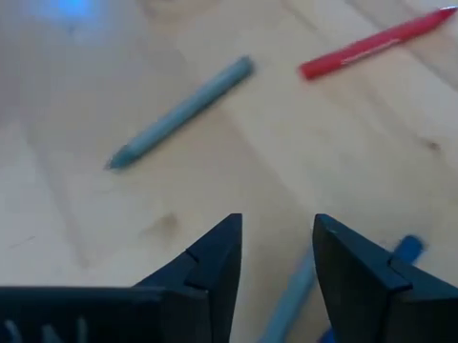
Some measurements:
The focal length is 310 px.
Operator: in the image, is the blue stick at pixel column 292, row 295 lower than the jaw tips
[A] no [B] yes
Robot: [B]
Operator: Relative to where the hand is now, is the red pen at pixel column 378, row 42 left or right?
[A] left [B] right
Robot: [B]
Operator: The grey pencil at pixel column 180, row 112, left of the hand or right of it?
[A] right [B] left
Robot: [B]
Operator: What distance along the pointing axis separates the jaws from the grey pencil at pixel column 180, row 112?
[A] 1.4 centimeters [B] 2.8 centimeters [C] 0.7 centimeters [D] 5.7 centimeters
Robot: [D]
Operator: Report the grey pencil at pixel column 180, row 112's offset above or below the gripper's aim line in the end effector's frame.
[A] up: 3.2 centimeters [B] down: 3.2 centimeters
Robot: [A]
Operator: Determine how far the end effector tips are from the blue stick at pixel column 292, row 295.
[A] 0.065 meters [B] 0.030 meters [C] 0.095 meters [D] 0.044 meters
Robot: [B]
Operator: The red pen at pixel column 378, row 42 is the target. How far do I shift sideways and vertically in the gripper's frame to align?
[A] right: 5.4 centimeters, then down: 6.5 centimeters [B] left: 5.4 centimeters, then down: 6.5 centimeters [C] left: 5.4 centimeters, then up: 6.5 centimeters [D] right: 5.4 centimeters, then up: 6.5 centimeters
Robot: [D]
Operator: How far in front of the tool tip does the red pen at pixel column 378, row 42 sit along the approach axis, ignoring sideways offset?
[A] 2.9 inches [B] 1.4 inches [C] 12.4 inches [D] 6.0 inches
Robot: [A]
